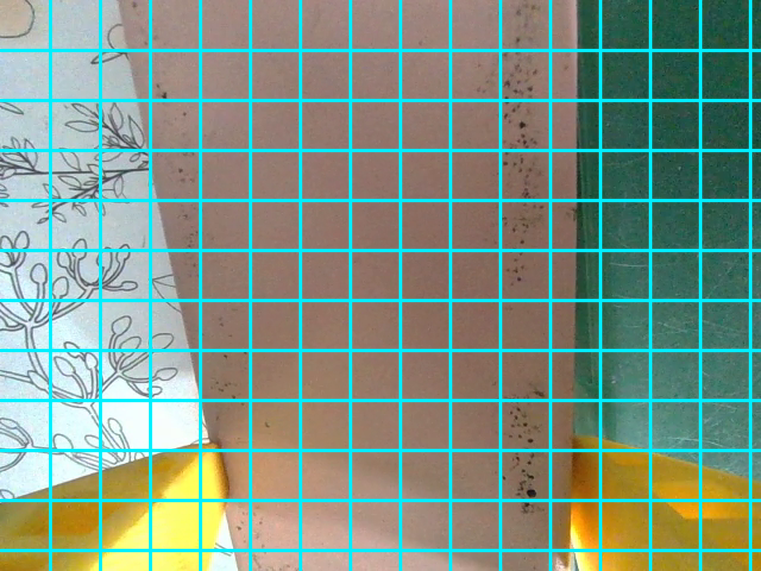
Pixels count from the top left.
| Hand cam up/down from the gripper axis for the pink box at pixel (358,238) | up |
